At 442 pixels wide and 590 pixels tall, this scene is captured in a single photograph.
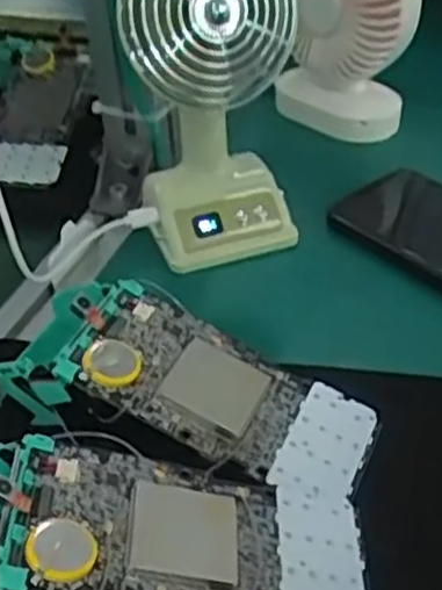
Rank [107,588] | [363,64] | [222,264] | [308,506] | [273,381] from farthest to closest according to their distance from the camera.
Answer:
[363,64], [222,264], [273,381], [308,506], [107,588]

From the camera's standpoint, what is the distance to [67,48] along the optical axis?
66.6 centimetres

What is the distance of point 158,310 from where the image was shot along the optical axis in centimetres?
39.2

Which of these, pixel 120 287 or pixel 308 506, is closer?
pixel 308 506

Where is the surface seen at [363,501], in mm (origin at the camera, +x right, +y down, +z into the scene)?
(60, 86, 344)

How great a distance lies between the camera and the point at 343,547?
1.060ft

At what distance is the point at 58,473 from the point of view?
0.310 m

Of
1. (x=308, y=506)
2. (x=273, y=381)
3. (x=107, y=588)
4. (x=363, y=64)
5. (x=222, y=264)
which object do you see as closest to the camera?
(x=107, y=588)

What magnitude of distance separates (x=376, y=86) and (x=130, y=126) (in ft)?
0.641

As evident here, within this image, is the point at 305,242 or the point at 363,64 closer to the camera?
the point at 305,242

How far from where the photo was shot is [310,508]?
333mm

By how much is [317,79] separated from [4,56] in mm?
253

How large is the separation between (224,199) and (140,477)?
237 mm

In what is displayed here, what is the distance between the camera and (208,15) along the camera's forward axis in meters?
0.440

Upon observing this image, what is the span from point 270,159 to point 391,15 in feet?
0.428

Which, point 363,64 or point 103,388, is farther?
point 363,64

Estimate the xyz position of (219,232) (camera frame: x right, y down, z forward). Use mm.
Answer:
(-1, -37, 513)

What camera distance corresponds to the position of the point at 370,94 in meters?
0.638

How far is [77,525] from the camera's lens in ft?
0.964

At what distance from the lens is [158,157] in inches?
22.83

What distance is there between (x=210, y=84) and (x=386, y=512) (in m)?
0.244

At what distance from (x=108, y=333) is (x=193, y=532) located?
0.351 feet

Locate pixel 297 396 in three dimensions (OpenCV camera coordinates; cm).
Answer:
(3.5, 4.6, 37.8)
